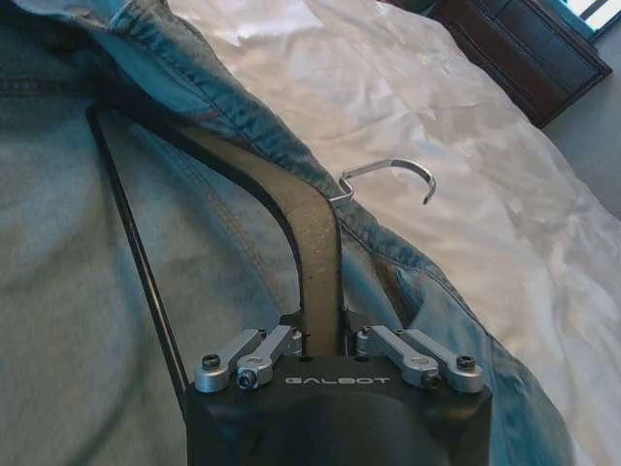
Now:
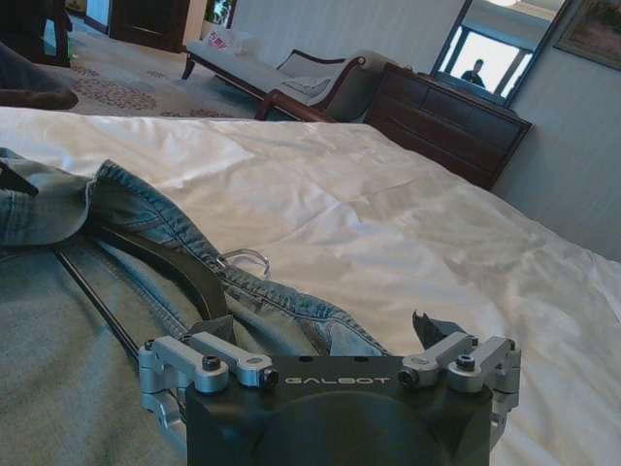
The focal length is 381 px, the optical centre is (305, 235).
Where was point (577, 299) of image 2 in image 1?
[613, 278]
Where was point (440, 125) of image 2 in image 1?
[508, 45]
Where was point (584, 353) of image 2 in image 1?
[617, 340]
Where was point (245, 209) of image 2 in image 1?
[305, 91]
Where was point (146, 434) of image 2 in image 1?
[181, 346]
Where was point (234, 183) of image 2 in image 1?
[296, 56]
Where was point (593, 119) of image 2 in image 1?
out of view
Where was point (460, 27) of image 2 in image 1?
out of view
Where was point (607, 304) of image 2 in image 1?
out of view
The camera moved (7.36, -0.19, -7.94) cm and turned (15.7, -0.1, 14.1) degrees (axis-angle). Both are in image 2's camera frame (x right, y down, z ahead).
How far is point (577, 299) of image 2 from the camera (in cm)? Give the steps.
Match in image 1: (613, 278)
Lens distortion: small
With the camera's turn undone = (613, 278) rotated by (-15.7, 0.1, -14.1) degrees = (642, 306)
Parallax in x = 642 - 577 = 65 px
Pixels from centre = 642 - 305 = 337 px
Depth = (focal length × move right - pixels from centre × move ahead) / parallax = (381 × 7.36 - 337 × (-7.94)) / 65 = (2804.16 - (-2675.78)) / 65 = 5479.94 / 65 = 84.3 cm
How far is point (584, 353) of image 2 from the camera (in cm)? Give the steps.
Match in image 1: (617, 340)
Lens distortion: small
With the camera's turn undone = (617, 340) rotated by (-15.7, 0.1, -14.1) degrees = (678, 371)
Parallax in x = 678 - 584 = 94 px
Pixels from centre = 678 - 305 = 373 px
Depth = (focal length × move right - pixels from centre × move ahead) / parallax = (381 × 7.36 - 373 × (-7.94)) / 94 = (2804.16 - (-2961.62)) / 94 = 5765.78 / 94 = 61.3 cm
